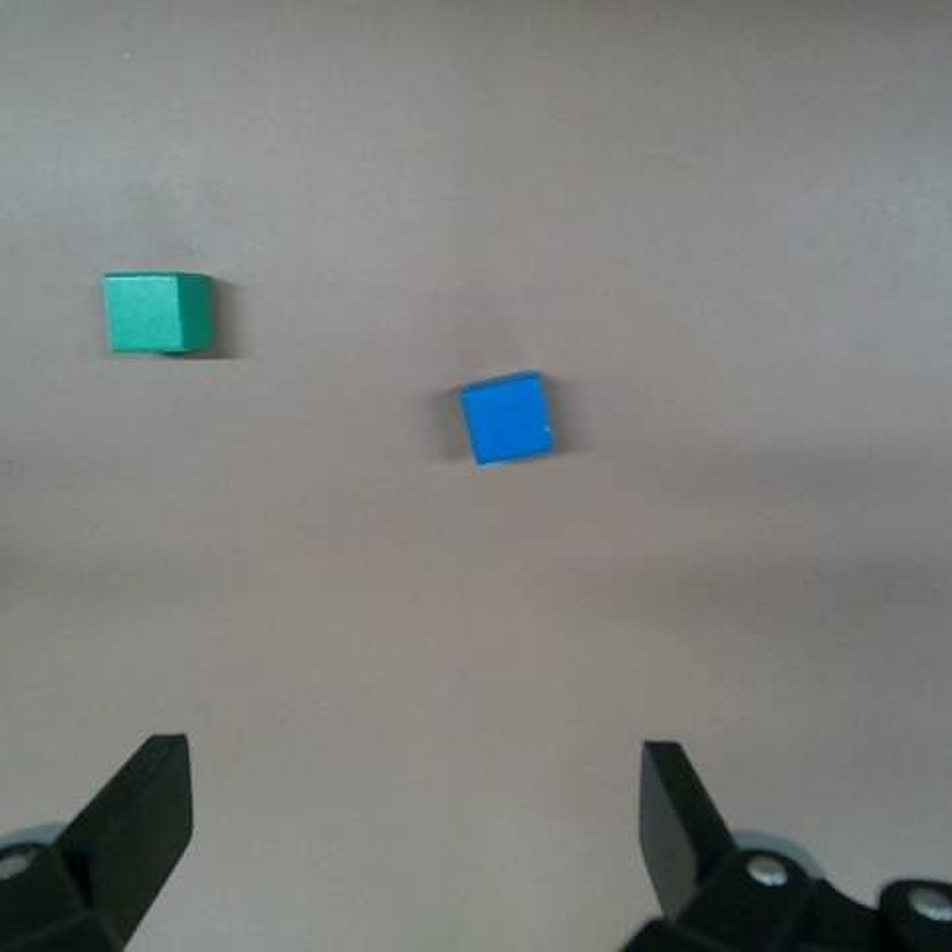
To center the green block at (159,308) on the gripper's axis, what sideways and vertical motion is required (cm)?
Shift 18.3 centimeters to the left and 12.9 centimeters up.
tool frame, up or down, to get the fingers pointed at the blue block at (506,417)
In the tool frame, pointing straight at the blue block at (506,417) requires the gripper to move up.
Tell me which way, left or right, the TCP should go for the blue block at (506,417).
Confirmed: right.
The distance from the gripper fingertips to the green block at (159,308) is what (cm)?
39.9 centimeters away.
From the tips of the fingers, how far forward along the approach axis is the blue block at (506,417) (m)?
Something like 0.331 meters.
